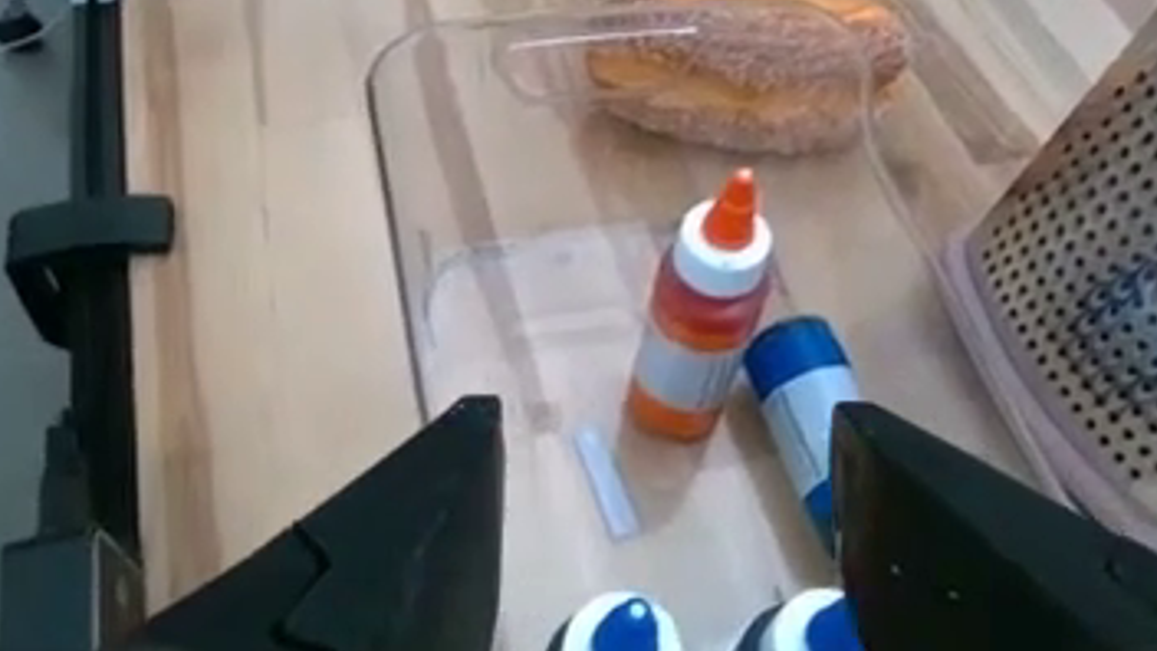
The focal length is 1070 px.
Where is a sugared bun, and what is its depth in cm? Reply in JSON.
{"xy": [760, 80], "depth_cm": 44.7}
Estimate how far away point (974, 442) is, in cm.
39.5
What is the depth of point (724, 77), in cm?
44.7
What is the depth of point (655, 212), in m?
0.452
